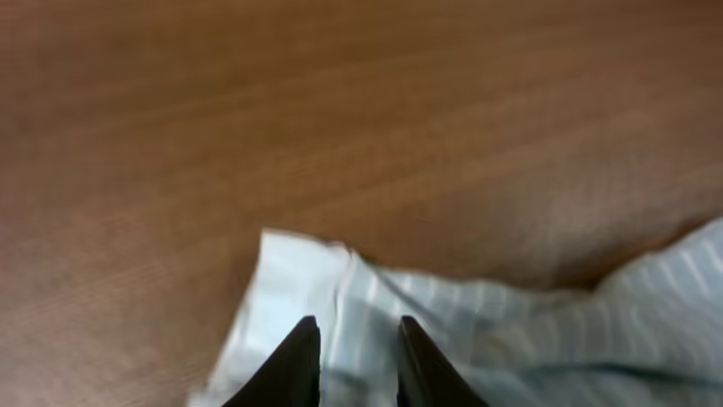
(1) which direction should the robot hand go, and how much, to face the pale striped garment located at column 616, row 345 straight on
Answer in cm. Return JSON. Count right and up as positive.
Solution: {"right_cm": 10.7, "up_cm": -4.7}
